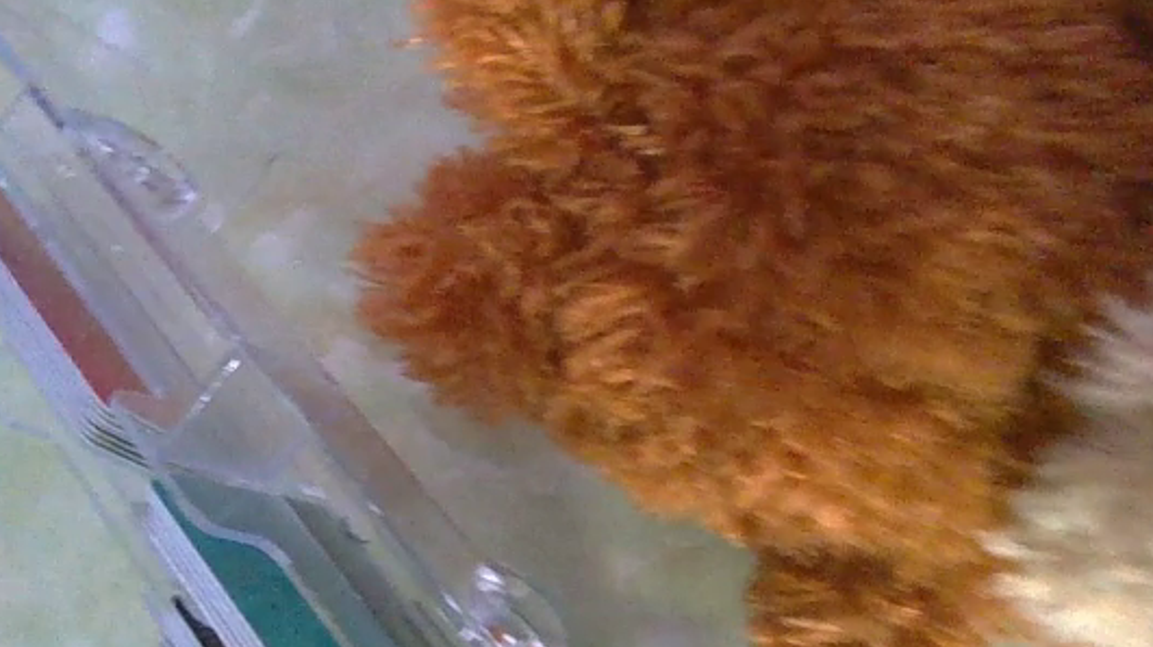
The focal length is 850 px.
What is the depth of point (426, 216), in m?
0.127
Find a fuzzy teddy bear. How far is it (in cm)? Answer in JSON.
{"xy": [841, 140], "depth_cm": 9.9}
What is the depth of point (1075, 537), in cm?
9.8
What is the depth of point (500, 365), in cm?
12.8
